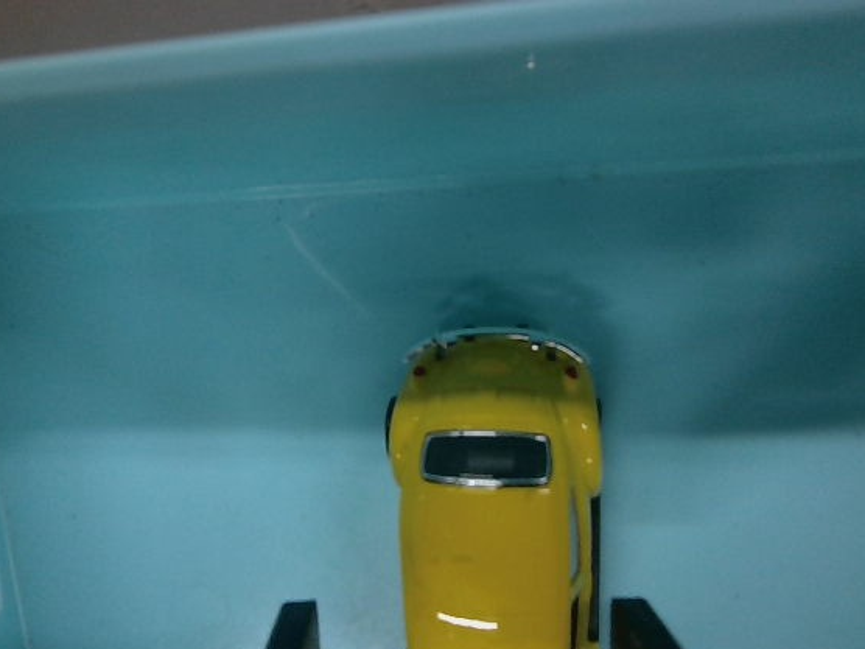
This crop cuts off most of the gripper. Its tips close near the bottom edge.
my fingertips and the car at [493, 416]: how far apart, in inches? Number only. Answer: 2.1
